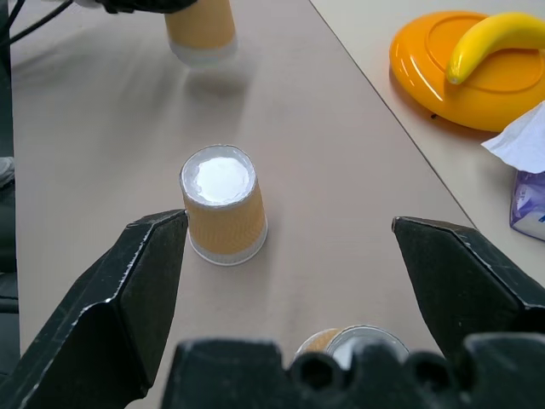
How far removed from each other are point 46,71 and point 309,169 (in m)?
0.325

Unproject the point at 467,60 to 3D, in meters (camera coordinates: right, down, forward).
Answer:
(0.198, -0.142, 0.331)

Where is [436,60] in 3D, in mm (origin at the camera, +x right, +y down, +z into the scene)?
(184, -157, 365)

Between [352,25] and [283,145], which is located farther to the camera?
[352,25]

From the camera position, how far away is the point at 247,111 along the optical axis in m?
0.375

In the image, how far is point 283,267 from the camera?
28.7 centimetres

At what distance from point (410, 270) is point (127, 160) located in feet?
0.996

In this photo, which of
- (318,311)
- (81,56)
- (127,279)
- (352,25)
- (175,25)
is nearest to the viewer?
(127,279)

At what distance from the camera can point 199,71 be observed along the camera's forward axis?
0.400 metres

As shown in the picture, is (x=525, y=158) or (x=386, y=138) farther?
(x=386, y=138)

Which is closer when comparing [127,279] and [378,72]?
[127,279]

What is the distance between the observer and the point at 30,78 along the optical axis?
14.86 inches

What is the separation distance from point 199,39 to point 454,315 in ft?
1.151

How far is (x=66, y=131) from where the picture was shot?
1.129 ft

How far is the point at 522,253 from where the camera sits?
0.303m

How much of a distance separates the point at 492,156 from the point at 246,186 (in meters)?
0.288

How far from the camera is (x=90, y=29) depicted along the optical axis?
427mm

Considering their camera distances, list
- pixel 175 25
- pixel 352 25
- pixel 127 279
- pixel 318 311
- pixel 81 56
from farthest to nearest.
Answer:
pixel 352 25, pixel 81 56, pixel 175 25, pixel 318 311, pixel 127 279

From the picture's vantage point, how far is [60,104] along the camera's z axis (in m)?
0.362

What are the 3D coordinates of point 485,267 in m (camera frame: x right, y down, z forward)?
(0.042, 0.013, 0.064)

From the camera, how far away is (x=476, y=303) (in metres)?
0.066

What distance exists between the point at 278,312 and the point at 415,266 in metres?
0.192

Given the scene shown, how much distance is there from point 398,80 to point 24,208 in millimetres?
401
